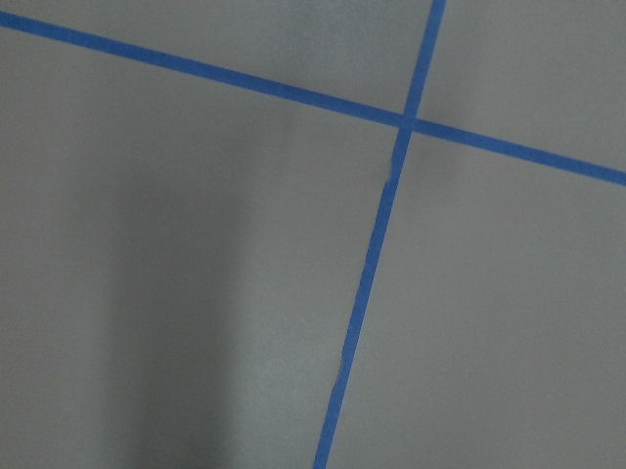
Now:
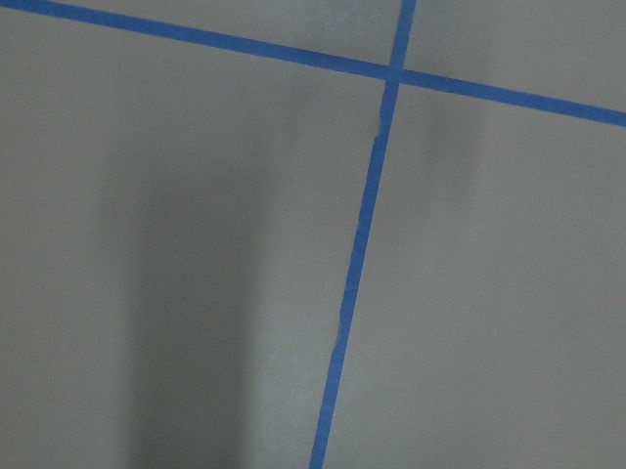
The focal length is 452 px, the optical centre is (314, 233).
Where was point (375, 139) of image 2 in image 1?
[385, 184]
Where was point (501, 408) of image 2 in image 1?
[491, 448]
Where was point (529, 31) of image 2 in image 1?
[538, 89]
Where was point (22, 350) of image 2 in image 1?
[22, 374]
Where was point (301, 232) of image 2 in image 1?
[309, 270]
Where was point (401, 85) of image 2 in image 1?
[413, 133]
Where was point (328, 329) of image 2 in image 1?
[329, 366]
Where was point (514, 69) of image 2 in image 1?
[522, 125]
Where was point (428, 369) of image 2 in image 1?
[425, 408]
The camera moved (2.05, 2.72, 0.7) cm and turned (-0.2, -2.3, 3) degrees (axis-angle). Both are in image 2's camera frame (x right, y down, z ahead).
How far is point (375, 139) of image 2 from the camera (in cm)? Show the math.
Match in image 1: (385, 184)
Lens distortion: small
Without the rotation = (385, 184) rotated by (0.2, 2.3, -3) degrees = (401, 178)
Parallax in y = 178 - 139 = 39 px
Pixels from centre = 178 - 233 = -55 px
Depth = (focal length * move down - pixels from centre * move ahead) / parallax = (452 * 2.72 - (-55) * 0.7) / 39 = (1229.44 - (-38.5)) / 39 = 1267.94 / 39 = 32.5 cm
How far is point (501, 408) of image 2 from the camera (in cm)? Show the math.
Match in image 1: (491, 448)
Lens distortion: small
Without the rotation = (491, 448) rotated by (0.2, 2.3, -3) degrees = (523, 440)
Parallax in y = 440 - 408 = 32 px
Pixels from centre = 440 - 233 = 207 px
Depth = (focal length * move down - pixels from centre * move ahead) / parallax = (452 * 2.72 - 207 * 0.7) / 32 = (1229.44 - 144.9) / 32 = 1084.54 / 32 = 33.9 cm
